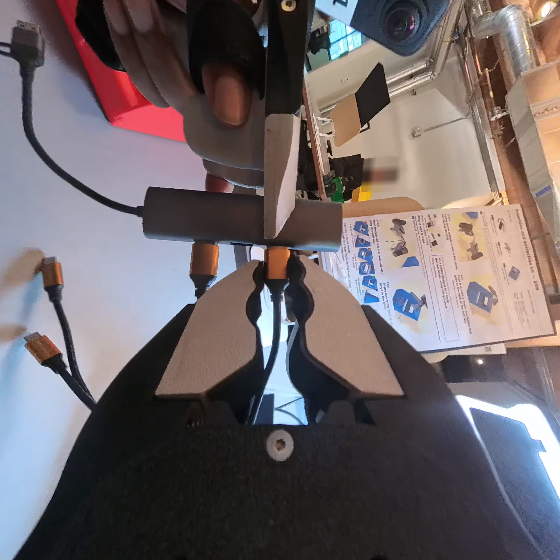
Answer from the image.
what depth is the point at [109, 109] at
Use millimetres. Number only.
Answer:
244
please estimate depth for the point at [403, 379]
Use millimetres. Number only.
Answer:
67
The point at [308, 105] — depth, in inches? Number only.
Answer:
68.8
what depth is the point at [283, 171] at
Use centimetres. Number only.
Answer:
10.9
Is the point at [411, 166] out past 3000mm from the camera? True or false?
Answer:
true
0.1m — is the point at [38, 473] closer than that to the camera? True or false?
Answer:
false
